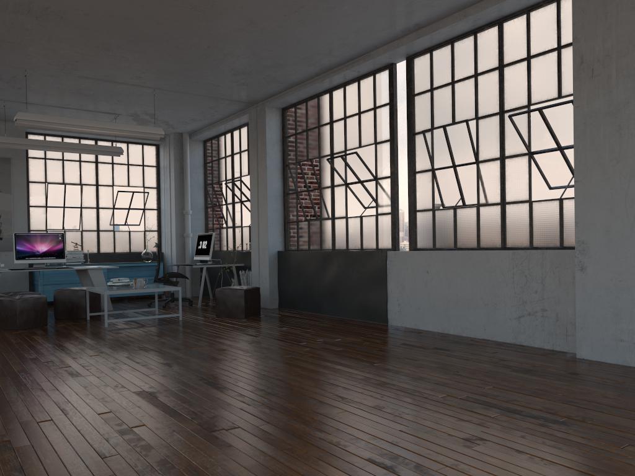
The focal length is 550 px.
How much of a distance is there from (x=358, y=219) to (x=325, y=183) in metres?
0.93

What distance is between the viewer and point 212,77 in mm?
7385

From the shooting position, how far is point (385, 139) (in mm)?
6838

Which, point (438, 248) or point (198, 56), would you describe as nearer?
point (438, 248)

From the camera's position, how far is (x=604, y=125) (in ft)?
14.1

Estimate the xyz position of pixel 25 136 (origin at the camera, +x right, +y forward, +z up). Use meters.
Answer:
(-5.36, 10.10, 2.16)

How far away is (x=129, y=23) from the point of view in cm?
559

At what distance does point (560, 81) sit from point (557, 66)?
143 mm

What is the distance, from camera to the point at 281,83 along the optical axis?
305 inches

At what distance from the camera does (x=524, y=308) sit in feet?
16.8

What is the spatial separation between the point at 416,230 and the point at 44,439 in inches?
182

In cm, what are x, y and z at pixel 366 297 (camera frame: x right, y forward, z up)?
(62, 695, -56)

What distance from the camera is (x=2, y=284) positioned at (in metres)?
9.63

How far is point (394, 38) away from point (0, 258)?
769 cm

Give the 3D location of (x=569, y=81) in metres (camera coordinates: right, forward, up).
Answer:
(2.23, 4.87, 1.52)

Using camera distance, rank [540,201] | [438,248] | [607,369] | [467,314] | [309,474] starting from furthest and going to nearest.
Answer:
[438,248], [467,314], [540,201], [607,369], [309,474]

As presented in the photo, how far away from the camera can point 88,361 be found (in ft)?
15.6

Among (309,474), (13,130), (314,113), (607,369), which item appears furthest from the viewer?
(13,130)

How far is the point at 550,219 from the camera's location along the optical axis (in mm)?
5049

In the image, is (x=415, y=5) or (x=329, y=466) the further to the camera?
(x=415, y=5)

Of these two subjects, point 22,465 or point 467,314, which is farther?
point 467,314

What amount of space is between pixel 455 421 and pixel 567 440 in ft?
1.83

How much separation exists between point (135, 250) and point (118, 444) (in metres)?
9.07
